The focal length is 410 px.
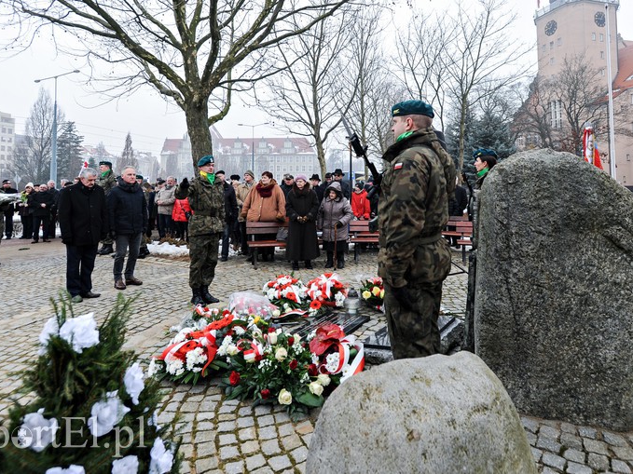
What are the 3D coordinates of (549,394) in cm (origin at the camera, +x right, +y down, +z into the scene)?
(157, 106, 269)

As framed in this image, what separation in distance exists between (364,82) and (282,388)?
2102cm

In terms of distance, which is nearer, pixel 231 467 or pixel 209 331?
pixel 231 467

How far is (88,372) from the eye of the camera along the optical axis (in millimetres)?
1327

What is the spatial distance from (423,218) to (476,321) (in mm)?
840

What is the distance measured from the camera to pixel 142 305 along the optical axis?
6258 mm

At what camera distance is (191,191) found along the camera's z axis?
20.5 ft

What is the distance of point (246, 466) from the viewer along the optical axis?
2.44m

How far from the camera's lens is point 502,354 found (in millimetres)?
2792

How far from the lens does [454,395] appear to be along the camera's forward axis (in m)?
1.28

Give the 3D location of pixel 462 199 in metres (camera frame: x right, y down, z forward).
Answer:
(4.52, -1.15, 12.46)

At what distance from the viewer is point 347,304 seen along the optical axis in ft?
18.1

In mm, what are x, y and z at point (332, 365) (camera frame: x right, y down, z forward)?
(132, 1041, 3322)

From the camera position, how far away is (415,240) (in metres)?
2.97

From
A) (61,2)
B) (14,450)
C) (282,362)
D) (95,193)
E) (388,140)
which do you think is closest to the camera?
(14,450)

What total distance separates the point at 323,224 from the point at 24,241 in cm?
1272

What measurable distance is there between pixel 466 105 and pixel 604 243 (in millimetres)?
22123

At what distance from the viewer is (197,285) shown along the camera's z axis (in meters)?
6.29

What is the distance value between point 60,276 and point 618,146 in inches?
2425

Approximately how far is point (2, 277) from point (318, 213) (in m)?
6.93

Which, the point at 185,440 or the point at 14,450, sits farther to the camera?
the point at 185,440

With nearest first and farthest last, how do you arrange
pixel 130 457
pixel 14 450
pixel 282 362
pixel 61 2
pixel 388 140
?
pixel 14 450 < pixel 130 457 < pixel 282 362 < pixel 61 2 < pixel 388 140

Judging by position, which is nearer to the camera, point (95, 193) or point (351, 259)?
point (95, 193)
